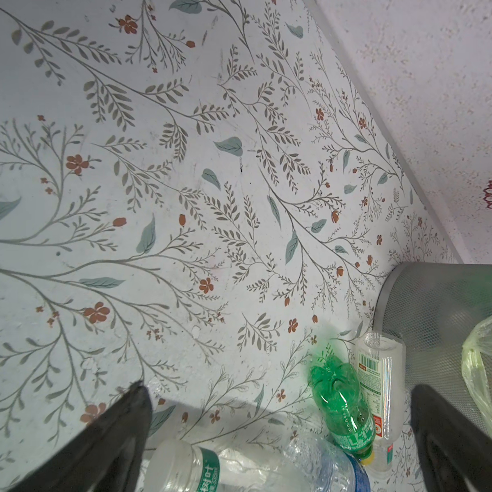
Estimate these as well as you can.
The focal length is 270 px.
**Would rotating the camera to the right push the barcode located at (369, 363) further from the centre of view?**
No

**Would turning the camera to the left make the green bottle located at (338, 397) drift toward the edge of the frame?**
Yes

